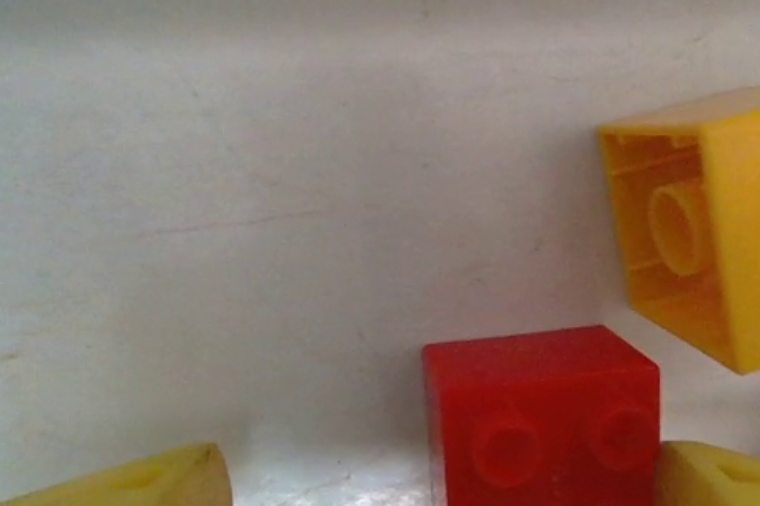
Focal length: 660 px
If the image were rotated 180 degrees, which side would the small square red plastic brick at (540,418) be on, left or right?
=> Left.
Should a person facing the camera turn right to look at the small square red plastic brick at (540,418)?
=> No.
